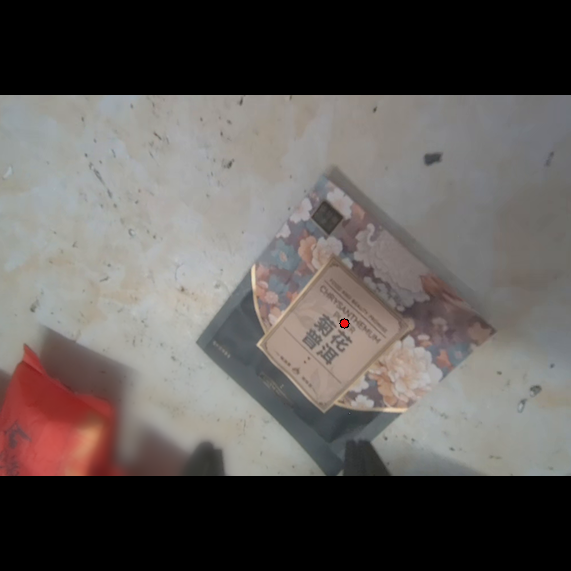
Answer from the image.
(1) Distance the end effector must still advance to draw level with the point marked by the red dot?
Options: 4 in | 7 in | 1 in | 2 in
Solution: 2 in
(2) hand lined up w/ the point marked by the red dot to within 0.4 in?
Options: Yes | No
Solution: No
